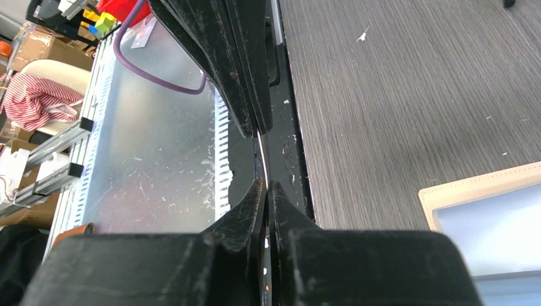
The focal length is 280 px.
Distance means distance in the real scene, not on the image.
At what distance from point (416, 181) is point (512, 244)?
0.258ft

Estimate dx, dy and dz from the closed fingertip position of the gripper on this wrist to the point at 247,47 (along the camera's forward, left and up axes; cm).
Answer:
(-5.6, 0.5, 5.3)

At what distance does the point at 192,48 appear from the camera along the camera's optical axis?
12.3cm

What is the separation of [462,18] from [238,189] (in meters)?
0.31

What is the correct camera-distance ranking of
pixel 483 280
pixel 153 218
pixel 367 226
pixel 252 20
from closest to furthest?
pixel 252 20
pixel 483 280
pixel 367 226
pixel 153 218

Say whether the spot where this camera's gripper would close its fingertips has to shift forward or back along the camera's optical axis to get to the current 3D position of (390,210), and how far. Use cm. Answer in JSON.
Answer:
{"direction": "forward", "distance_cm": 10.3}

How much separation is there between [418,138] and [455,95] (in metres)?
0.05

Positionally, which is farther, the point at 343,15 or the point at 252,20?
the point at 343,15

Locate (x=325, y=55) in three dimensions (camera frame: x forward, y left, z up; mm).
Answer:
(354, -69, 127)

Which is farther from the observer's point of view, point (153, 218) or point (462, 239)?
point (153, 218)

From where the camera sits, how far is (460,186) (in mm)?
228

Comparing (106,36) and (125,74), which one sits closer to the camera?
(125,74)

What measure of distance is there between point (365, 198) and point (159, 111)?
1.336ft

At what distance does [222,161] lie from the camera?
1.254 feet

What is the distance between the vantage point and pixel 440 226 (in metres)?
0.22

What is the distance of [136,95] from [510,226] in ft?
2.04

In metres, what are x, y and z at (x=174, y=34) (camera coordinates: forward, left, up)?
(0.123, 0.044, 0.054)

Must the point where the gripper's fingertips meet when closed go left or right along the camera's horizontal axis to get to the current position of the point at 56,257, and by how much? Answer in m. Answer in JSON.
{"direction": "left", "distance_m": 0.023}

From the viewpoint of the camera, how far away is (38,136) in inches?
87.58

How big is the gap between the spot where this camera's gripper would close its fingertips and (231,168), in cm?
22.3

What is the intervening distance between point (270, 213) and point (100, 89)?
2.496 ft

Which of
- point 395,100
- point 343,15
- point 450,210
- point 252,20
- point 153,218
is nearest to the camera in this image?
point 252,20

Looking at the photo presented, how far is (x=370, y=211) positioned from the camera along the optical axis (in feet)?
0.86

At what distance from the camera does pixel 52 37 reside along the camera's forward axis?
96.91 inches

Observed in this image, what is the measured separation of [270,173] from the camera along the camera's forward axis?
33.6 centimetres

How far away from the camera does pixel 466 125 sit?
0.24m

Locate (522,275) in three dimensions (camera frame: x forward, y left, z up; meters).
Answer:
(0.190, -0.173, -0.084)
